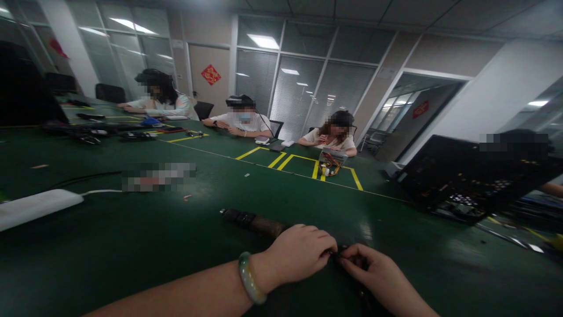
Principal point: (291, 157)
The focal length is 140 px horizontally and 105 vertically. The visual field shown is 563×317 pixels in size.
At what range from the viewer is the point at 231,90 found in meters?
2.906

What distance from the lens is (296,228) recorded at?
28.2 centimetres

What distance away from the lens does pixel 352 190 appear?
59.0cm

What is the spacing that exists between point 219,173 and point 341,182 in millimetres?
533

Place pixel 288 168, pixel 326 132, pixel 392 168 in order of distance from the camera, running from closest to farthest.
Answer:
pixel 288 168, pixel 392 168, pixel 326 132

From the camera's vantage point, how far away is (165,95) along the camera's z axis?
4.828 feet

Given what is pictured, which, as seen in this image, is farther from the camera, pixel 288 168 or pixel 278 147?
pixel 278 147

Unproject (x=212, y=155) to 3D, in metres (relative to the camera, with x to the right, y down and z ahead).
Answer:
(-0.387, -0.016, 0.667)

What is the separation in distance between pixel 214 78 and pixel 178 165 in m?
3.401

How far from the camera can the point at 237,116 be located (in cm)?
120.1

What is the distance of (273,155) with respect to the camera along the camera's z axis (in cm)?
80.3

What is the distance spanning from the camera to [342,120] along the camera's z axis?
1085 millimetres

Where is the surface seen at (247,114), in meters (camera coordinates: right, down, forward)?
(-0.381, -0.502, 1.192)

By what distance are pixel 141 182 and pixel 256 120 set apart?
996 mm

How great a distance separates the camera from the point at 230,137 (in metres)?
1.034

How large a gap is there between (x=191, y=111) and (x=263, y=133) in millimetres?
1118

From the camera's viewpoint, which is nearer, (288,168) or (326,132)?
(288,168)

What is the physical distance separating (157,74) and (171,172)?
60.09 inches

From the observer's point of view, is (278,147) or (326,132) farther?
(326,132)

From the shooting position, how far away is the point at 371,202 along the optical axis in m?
0.522

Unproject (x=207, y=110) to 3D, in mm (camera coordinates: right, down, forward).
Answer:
(-1118, -824, 1813)

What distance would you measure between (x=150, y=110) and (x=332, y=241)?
1.879m

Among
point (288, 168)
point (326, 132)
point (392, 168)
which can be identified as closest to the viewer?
point (288, 168)
